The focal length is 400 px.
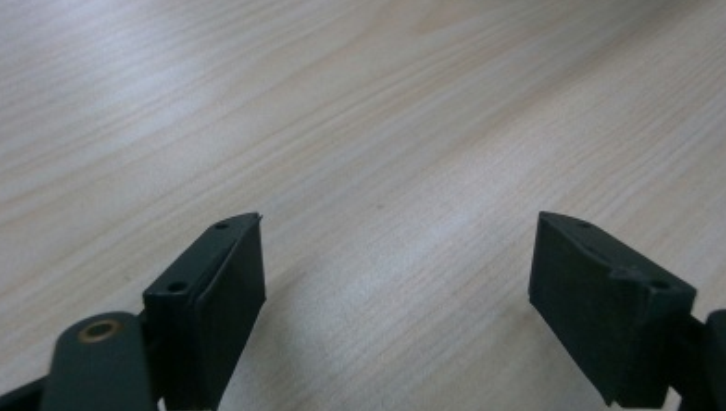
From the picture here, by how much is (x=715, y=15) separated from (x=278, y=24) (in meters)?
0.194

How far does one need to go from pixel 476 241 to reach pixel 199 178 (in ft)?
0.300

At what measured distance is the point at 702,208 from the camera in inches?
4.94

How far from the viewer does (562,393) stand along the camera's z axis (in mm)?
98

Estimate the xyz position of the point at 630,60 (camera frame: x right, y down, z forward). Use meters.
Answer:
(0.109, -0.059, 0.162)

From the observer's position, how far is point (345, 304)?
0.111 meters

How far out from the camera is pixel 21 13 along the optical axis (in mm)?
182

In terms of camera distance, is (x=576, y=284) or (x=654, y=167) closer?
(x=576, y=284)

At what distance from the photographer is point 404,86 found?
15.5 centimetres

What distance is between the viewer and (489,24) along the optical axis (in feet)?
0.572

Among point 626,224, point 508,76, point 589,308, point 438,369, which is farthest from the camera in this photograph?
point 508,76

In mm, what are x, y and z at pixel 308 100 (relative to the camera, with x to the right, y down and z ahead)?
(-20, -39, 151)

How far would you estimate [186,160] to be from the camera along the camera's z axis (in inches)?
5.40

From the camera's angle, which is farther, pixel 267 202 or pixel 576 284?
pixel 267 202

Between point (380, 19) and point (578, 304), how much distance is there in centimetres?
14.6

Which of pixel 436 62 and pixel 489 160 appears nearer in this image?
pixel 489 160

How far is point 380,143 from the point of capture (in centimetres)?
14.0

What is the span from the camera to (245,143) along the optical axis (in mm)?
141

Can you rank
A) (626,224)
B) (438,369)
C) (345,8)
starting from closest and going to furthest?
(438,369), (626,224), (345,8)

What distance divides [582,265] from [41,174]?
0.163 meters

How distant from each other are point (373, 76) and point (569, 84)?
0.251 feet

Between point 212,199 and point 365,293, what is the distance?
5.8 cm

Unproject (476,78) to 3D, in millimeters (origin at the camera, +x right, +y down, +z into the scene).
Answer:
(45, -50, 157)
